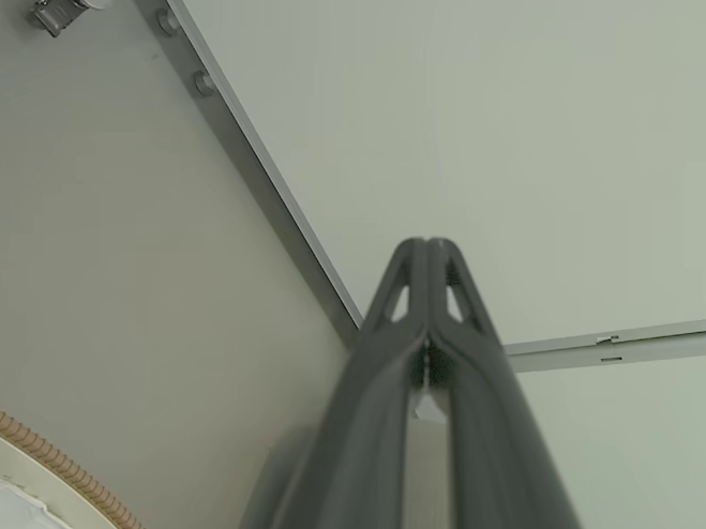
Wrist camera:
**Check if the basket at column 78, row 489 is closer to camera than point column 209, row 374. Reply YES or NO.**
YES

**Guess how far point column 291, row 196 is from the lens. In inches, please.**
Its depth is about 31.2 in.

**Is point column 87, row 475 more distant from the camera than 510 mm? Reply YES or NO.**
NO

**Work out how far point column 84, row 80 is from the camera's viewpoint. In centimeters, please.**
Roughly 60.6 cm from the viewpoint.

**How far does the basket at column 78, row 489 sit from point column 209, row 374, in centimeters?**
That's roughly 32.2 cm.

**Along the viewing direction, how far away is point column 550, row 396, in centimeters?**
Roughly 95.0 cm.

